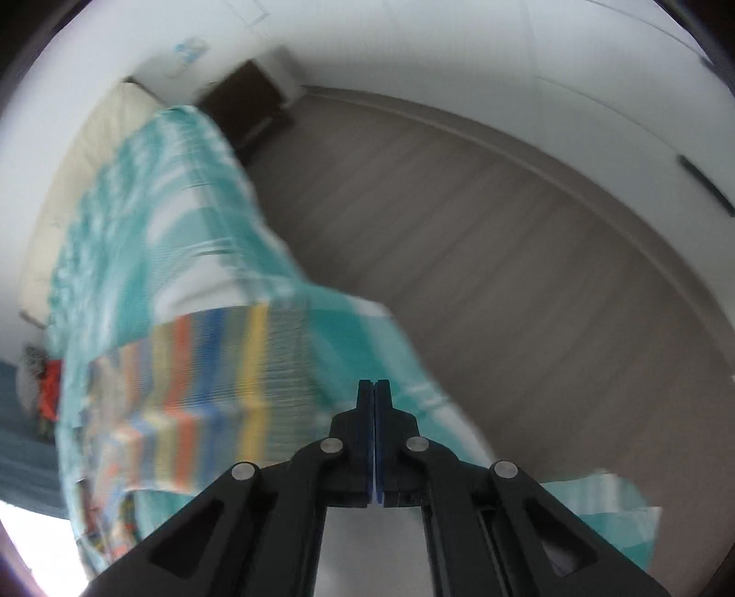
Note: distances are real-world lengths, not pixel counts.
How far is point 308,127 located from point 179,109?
0.640 m

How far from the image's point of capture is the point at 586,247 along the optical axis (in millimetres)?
500

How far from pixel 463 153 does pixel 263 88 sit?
1032 millimetres

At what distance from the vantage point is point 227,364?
5.11 inches

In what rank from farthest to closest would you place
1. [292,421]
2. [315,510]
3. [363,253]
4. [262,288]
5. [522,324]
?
[363,253] > [522,324] > [262,288] > [292,421] > [315,510]

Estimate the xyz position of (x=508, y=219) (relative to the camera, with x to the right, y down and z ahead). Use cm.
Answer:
(33.7, -23.3, 60.4)

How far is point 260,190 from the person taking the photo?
1.102m

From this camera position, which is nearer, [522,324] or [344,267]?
[522,324]

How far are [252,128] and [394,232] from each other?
1.069 metres

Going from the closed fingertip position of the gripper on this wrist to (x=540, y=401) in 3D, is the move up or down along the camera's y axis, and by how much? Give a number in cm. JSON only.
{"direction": "down", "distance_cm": 13.9}

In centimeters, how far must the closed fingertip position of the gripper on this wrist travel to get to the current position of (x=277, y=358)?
4.9

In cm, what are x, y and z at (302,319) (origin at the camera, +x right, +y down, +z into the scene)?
(-3.6, 0.3, 14.6)

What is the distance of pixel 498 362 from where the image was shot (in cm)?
53.7

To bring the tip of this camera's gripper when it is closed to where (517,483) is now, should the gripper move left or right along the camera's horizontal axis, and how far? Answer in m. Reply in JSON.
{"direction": "right", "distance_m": 0.038}

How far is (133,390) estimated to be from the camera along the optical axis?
122 millimetres

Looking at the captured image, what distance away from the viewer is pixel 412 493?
65 millimetres

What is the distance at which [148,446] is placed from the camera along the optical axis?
103mm

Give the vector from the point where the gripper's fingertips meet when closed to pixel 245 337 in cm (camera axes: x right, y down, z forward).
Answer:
(-6.6, -2.4, 0.7)

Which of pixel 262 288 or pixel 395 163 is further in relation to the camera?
pixel 395 163

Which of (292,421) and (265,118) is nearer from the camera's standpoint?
(292,421)

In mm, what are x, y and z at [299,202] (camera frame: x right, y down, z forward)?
(-260, -410, 952)

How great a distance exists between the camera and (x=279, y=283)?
16.2cm

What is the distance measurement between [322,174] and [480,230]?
63.3 centimetres

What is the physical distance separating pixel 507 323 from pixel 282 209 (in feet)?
2.826

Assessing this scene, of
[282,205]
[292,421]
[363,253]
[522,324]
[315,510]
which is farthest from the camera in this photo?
[282,205]

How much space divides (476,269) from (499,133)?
409 mm

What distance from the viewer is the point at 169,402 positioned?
11.8cm
